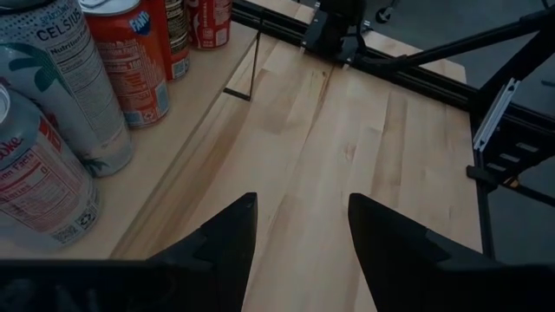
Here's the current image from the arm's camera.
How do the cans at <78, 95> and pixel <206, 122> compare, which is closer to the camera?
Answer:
cans at <78, 95>
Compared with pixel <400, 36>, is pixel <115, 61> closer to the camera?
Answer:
Yes.
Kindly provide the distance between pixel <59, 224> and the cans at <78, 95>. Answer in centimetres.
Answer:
8.9
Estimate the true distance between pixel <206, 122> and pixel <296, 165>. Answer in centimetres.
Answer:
17.2
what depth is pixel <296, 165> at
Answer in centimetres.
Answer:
47.5
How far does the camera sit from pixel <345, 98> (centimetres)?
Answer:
59.2
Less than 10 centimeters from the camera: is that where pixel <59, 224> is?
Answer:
No.
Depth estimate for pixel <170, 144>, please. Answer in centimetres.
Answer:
28.4
